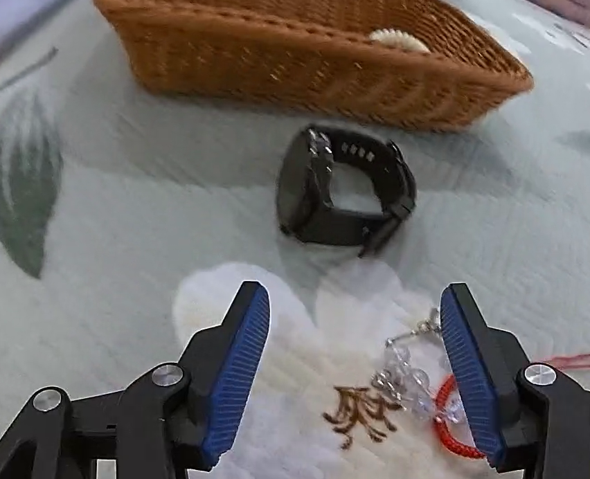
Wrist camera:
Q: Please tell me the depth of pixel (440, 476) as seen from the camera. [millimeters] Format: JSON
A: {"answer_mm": 130}
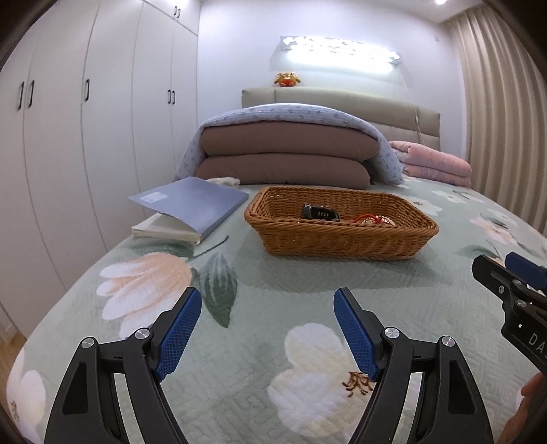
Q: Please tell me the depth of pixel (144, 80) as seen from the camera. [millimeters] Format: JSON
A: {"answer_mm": 948}
